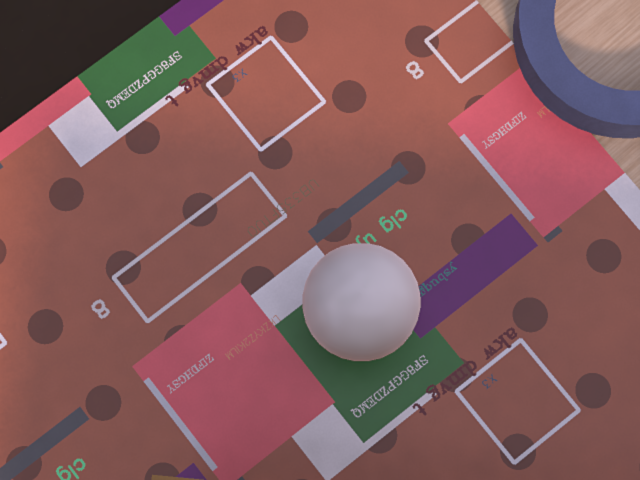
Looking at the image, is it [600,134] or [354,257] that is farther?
[600,134]

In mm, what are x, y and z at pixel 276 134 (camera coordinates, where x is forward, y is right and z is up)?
(775, -22, 54)

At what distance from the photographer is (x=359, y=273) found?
2.308 ft

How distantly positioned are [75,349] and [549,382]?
0.772 feet

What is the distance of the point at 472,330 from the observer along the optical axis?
0.75m

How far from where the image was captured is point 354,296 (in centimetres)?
70.0

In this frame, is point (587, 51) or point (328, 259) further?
point (587, 51)

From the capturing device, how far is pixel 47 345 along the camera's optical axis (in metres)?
0.75

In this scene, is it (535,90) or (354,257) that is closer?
(354,257)

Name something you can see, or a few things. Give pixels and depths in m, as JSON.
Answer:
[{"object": "ball", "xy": [361, 302], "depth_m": 0.700}]

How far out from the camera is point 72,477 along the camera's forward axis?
0.74m

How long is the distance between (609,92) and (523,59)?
0.154 feet

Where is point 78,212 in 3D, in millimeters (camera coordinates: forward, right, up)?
(766, -122, 14)

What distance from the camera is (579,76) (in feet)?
2.48

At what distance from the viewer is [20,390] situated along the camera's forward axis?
747 mm

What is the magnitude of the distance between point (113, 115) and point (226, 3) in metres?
0.08

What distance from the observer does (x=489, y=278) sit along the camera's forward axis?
76.0 centimetres

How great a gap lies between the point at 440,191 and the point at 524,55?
0.264ft
